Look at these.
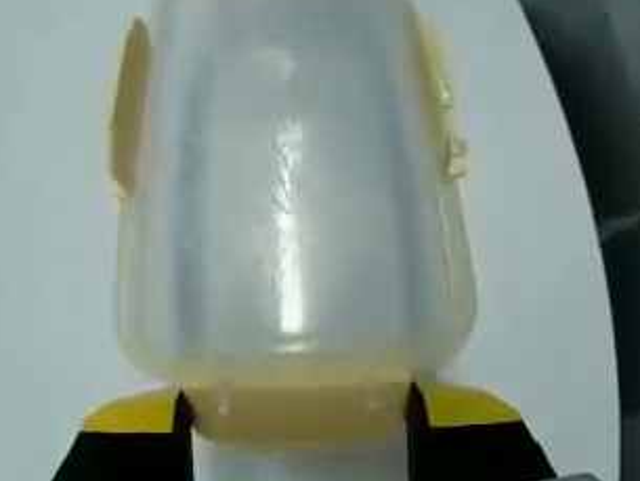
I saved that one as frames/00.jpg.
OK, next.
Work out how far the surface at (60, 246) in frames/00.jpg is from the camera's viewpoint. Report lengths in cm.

20.0

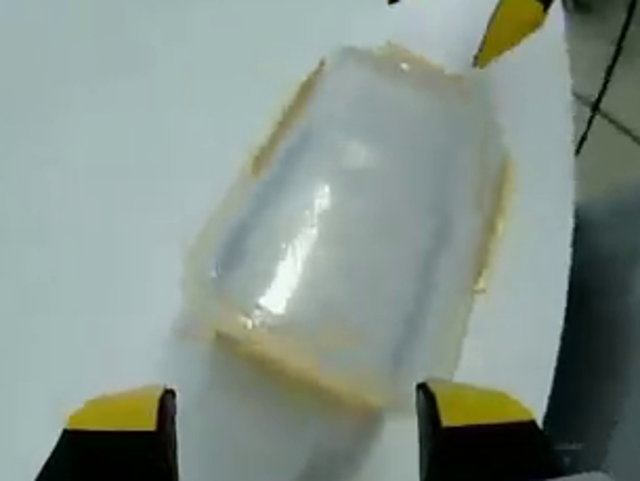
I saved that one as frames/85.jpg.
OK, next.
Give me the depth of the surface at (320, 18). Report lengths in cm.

34.3

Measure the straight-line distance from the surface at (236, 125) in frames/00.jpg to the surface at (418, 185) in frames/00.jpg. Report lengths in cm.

9.2

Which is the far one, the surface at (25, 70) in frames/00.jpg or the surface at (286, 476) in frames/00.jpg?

surface at (25, 70) in frames/00.jpg

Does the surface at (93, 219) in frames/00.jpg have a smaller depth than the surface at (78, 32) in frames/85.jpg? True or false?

True

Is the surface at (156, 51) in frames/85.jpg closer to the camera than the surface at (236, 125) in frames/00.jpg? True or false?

False

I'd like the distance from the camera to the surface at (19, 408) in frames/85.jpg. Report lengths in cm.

16.8

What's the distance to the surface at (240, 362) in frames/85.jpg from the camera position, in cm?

21.0

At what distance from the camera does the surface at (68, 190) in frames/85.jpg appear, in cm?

22.3

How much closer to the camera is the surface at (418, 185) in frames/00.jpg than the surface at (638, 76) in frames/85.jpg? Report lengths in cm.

200.7

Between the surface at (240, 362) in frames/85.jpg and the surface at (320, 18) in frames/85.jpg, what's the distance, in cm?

28.3

